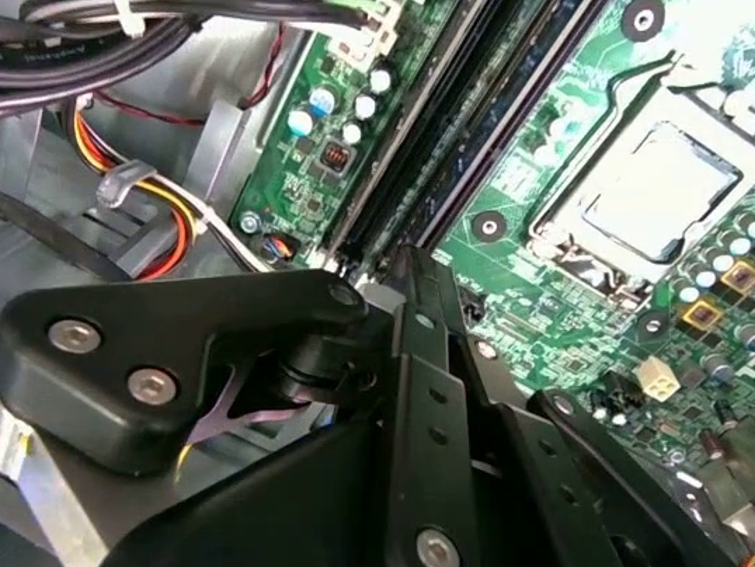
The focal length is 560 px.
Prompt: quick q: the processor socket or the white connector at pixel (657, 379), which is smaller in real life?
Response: the white connector

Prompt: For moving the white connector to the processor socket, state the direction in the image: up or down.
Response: up

